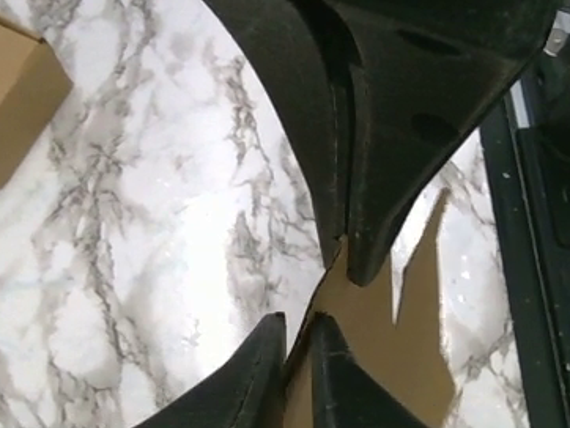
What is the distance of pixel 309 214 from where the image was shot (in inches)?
19.80

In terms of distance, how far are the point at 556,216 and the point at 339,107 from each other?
17.61 inches

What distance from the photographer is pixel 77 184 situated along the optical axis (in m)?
0.511

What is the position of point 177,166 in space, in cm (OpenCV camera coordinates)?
(-8.8, -3.9, 51.7)

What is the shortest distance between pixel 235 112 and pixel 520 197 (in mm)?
254

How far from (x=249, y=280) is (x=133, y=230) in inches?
4.01

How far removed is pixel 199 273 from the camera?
1.597 ft

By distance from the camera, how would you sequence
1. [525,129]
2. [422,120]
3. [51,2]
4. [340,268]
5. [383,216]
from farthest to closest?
[51,2], [525,129], [340,268], [383,216], [422,120]

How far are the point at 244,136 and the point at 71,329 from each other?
206mm

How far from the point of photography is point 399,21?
0.063 metres

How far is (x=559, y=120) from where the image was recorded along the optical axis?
19.32 inches

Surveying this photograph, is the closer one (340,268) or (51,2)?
(340,268)

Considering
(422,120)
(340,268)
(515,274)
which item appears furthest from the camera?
(515,274)

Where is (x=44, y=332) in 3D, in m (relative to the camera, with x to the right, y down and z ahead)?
(-0.180, 0.090, 0.471)

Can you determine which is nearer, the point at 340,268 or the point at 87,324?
the point at 340,268

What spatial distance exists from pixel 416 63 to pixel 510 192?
18.64 inches

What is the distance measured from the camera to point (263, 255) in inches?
19.34

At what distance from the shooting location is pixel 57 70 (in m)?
0.511

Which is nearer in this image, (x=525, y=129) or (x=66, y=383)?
(x=66, y=383)

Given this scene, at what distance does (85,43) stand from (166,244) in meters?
0.200

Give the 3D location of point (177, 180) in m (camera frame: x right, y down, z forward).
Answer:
(-0.087, -0.027, 0.513)

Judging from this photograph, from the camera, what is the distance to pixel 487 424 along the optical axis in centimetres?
44.7

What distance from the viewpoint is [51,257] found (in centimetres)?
49.1
